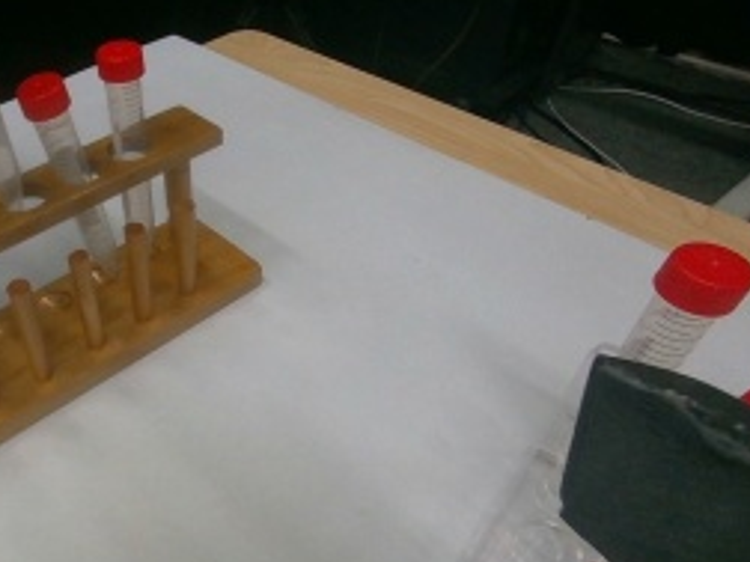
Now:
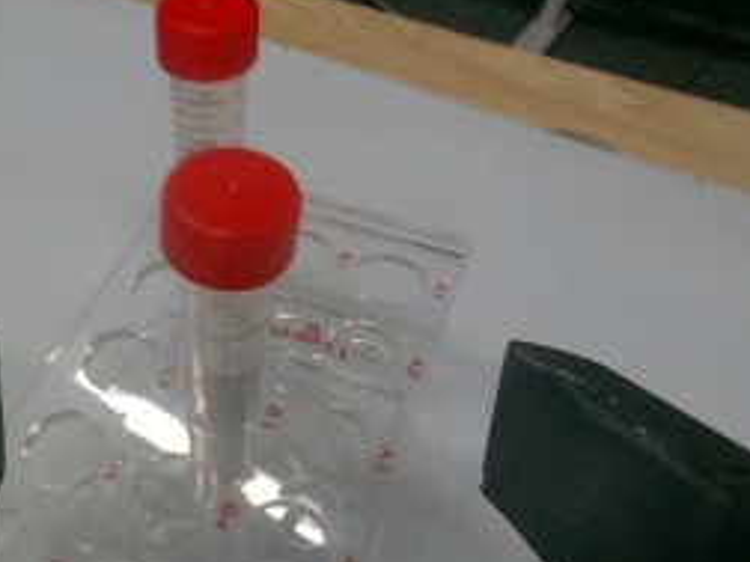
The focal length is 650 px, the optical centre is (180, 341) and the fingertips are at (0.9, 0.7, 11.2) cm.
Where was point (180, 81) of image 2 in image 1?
[676, 310]
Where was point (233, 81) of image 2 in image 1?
[718, 316]
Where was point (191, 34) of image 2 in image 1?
[702, 284]
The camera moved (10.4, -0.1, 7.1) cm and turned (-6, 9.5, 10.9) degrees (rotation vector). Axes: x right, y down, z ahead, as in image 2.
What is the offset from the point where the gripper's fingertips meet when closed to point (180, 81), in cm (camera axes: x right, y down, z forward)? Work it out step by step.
In image 1: (676, 310)
Lens distortion: small
Without the rotation = (676, 310) rotated by (6, -9.5, -10.9) degrees = (511, 172)
Disparity in x = 511 − 180 = 331 px
Pixels from centre = 511 − 180 = 331 px
Depth = (focal length × move right − pixels from centre × move ahead) / disparity = (650 × 10.4 − 331 × 7.1) / 331 = (6760 − 2350.1) / 331 = 4409.9 / 331 = 13.3 cm
Right of the camera = (x − centre x) × depth / focal length = (180 − 180) × 13.3 / 650 = 0.0 cm
Down from the camera = (y − centre y) × depth / focal length = (81 − 341) × 13.3 / 650 = -5.3 cm
From the fingertips = (right, down, depth) − fingertips = (0.0, -5.3, 13.3) − (0.9, 0.7, 11.2) = (-0.9, -6.0, 2.1) cm
Between the fingers? no
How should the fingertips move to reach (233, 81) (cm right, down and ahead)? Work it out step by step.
In image 1: (718, 316)
Lens distortion: small
Without the rotation = (718, 316) rotated by (6, -9.5, -10.9) degrees = (546, 171)
Disparity in x = 546 − 233 = 313 px
Pixels from centre = 546 − 180 = 366 px
Depth = (focal length × move right − pixels from centre × move ahead) / disparity = (650 × 10.4 − 366 × 7.1) / 313 = (6760 − 2598.6) / 313 = 4161.4 / 313 = 13.3 cm
Right of the camera = (x − centre x) × depth / focal length = (233 − 180) × 13.3 / 650 = 1.1 cm
Down from the camera = (y − centre y) × depth / focal length = (81 − 341) × 13.3 / 650 = -5.3 cm
From the fingertips = (right, down, depth) − fingertips = (1.1, -5.3, 13.3) − (0.9, 0.7, 11.2) = (0.2, -6.0, 2.1) cm
Between the fingers? no
